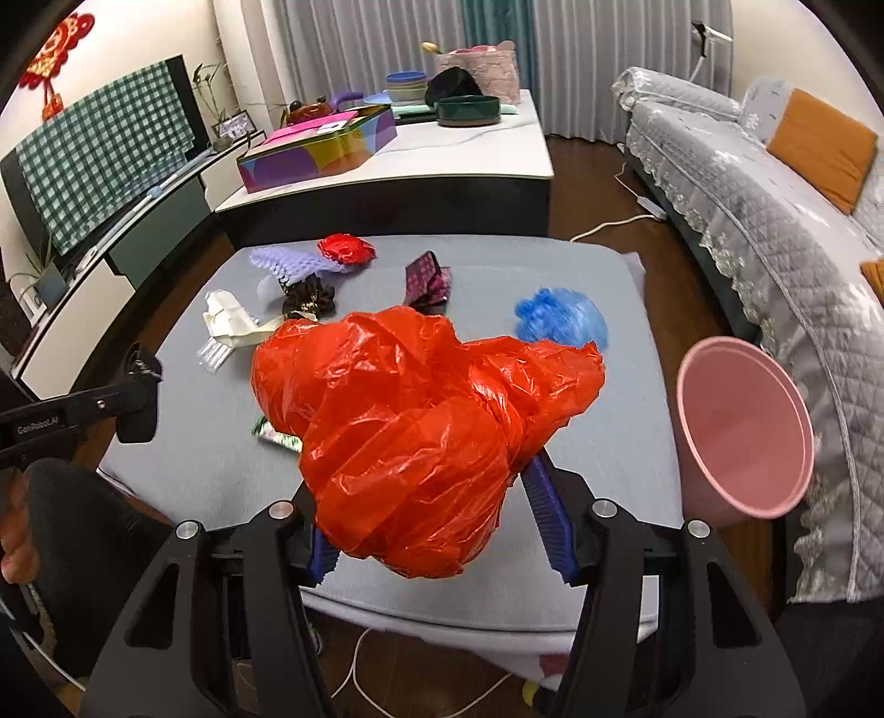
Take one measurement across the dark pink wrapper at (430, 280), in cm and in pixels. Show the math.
True size ≈ 5.6 cm
Edges: (405, 279), (451, 282)
Size in pixels = √((451 − 405)² + (282 − 279)²) = 46 px
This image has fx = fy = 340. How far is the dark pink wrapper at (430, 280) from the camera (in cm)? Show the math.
Distance = focal length × true size ÷ size in pixels = 340 × 5.6 ÷ 46 = 41.4 cm
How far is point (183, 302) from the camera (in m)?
1.08
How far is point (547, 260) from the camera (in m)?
0.41
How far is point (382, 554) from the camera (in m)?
0.07
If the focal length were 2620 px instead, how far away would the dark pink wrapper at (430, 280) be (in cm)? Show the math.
Distance = focal length × true size ÷ size in pixels = 2620 × 5.6 ÷ 46 = 319.0 cm
